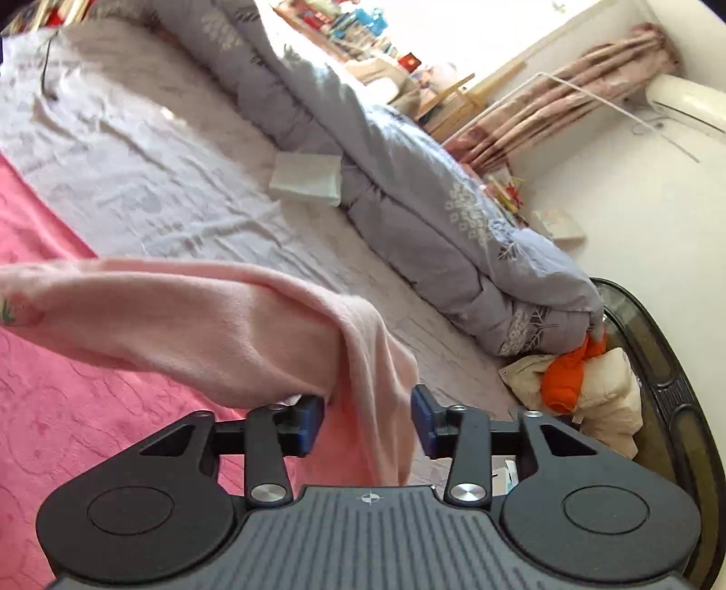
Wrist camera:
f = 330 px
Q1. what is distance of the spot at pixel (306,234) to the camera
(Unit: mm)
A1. ~525 millimeters

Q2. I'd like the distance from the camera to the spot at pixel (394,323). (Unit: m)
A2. ~0.566 meters

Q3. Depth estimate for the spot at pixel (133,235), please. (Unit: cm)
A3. ~30.7 centimeters

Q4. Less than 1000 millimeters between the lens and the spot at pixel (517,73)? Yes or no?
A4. No

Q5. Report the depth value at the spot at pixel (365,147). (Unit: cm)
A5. ~59.2 centimeters

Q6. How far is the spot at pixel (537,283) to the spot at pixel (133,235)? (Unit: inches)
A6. ~25.1 inches

